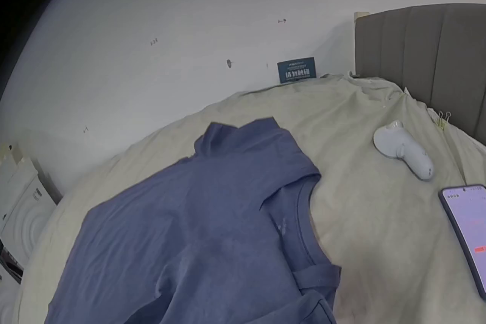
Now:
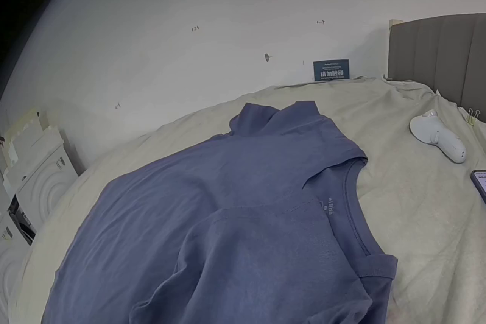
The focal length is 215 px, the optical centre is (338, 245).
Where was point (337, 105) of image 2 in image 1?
[299, 117]
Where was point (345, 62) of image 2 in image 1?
[311, 60]
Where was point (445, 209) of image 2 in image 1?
[407, 244]
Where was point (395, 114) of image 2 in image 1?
[359, 124]
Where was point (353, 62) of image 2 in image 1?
[319, 59]
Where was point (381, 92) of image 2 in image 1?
[346, 95]
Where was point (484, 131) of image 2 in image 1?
[455, 138]
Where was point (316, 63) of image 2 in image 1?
[280, 64]
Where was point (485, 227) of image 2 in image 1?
[450, 260]
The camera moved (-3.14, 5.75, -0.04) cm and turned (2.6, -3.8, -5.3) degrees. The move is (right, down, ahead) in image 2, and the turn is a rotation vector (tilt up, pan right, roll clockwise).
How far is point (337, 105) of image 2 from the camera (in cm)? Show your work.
Same point in image 1: (299, 117)
Lens distortion: too large to triangulate
Depth ≈ 44.9 cm
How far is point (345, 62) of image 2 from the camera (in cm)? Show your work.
Same point in image 1: (311, 60)
Lens distortion: too large to triangulate
Depth ≈ 81.7 cm
